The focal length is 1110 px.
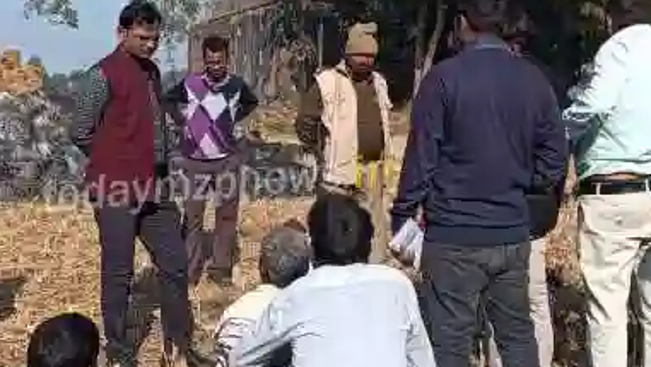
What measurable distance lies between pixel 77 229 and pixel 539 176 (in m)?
6.28

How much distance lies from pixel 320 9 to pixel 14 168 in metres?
13.9

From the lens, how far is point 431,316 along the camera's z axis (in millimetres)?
4284

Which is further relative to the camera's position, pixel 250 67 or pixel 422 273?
pixel 250 67

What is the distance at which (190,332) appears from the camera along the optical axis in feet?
19.2

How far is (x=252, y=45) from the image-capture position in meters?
28.3

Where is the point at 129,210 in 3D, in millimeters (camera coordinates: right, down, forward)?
(-954, 132, 5368)

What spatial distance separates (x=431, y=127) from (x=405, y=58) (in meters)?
21.8

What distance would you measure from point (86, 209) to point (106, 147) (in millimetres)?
6075

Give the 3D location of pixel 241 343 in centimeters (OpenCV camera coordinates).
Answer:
(-29, 57, 389)

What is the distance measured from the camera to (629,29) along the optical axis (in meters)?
4.53

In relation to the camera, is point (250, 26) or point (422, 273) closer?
point (422, 273)

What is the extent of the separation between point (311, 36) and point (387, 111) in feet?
65.4

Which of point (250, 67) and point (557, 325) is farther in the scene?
point (250, 67)

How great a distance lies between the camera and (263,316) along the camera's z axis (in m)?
3.75

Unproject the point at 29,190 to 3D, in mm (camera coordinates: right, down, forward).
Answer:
(-3369, 76, 12566)

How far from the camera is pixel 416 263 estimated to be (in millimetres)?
4457

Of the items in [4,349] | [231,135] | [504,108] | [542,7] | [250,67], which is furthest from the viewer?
[250,67]

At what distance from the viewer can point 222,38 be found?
745 centimetres

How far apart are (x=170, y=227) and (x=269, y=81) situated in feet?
72.5

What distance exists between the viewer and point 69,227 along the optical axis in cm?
992

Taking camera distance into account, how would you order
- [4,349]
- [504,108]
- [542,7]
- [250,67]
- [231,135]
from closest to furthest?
1. [504,108]
2. [4,349]
3. [231,135]
4. [542,7]
5. [250,67]

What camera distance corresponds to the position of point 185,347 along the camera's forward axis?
19.0 ft
